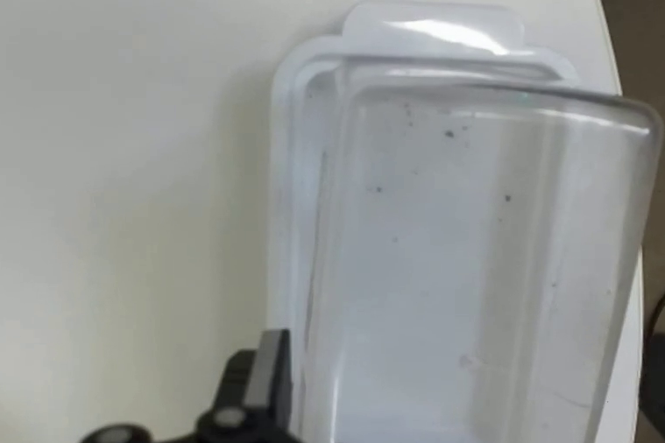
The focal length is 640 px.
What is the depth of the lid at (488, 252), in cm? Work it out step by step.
True span ~ 13.2 cm
Opposite edges: (270, 244), (635, 259)
Span in the image = sqrt((635 - 270)**2 + (259 - 244)**2) = 365 px
Depth = focal length * true span / span in the image = 640 * 13.2 / 365 = 23.1 cm
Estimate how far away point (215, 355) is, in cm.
25.8
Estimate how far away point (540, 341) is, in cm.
24.8
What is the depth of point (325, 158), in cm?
22.5
